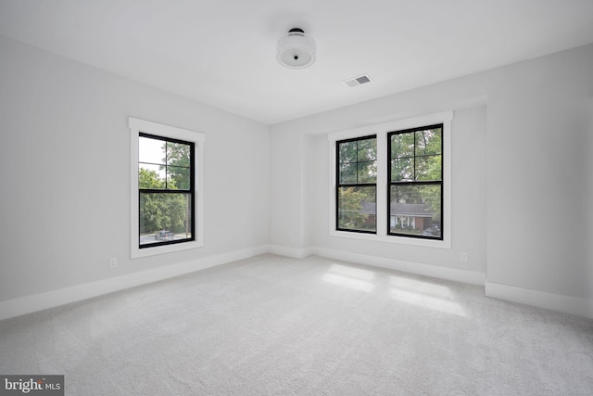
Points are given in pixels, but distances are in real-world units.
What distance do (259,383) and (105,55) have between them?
3.47 metres

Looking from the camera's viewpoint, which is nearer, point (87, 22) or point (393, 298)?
point (87, 22)

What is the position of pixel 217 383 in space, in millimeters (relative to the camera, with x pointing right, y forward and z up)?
(-508, 1715, -1189)

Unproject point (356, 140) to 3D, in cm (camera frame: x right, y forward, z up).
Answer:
(109, 488, 105)

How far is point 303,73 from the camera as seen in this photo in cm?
333

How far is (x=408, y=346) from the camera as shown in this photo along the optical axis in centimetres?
213

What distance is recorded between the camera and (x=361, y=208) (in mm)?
4836

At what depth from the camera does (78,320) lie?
254cm

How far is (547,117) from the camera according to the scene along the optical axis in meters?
2.85

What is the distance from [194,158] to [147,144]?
2.36 ft

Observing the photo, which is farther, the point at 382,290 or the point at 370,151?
the point at 370,151

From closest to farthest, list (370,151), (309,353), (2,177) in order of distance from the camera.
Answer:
(309,353) < (2,177) < (370,151)

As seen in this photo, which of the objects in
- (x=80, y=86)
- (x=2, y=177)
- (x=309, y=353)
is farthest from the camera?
(x=80, y=86)

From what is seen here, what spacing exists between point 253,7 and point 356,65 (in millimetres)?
1407

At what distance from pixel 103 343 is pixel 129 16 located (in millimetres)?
2721

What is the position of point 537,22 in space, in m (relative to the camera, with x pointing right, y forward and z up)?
(2.13, 2.36, 1.54)

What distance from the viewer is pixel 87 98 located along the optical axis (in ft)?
10.2

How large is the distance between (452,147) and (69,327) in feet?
15.9

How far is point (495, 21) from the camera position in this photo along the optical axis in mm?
2346

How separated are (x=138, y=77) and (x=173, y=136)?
0.86 m

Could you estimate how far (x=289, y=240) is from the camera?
5.27 metres

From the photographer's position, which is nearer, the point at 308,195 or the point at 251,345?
the point at 251,345

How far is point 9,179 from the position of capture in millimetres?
2592
